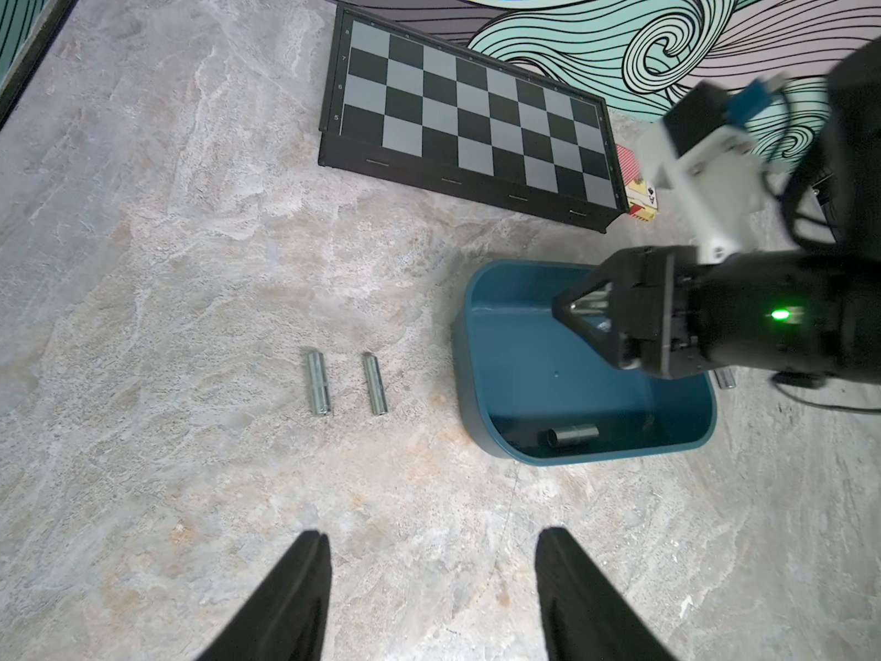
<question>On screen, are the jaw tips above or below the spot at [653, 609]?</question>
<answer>above</answer>
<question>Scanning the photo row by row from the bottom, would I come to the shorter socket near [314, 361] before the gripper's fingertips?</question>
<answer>no</answer>
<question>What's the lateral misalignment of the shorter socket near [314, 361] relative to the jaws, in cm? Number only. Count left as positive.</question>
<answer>10</answer>
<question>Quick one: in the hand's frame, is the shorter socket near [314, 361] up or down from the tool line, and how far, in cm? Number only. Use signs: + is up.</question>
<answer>-6</answer>
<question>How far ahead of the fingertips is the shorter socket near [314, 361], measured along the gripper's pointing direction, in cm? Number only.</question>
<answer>19</answer>
